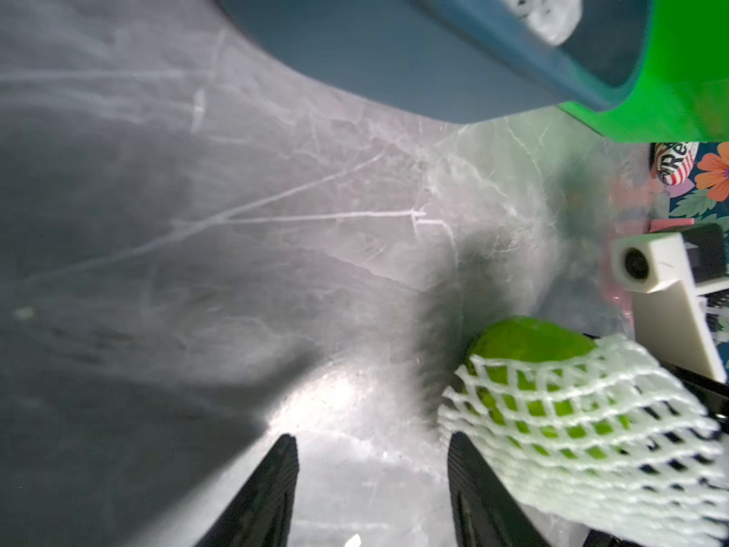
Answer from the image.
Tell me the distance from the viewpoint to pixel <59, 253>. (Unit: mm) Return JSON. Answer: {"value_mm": 73}
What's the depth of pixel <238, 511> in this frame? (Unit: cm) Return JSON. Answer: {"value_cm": 7.0}
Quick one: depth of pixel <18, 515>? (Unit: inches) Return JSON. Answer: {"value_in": 2.9}
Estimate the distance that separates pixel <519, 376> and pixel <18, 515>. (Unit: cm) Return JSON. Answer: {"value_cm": 14.3}
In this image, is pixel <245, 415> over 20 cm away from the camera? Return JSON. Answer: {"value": false}
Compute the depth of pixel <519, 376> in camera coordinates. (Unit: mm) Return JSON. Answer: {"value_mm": 111}
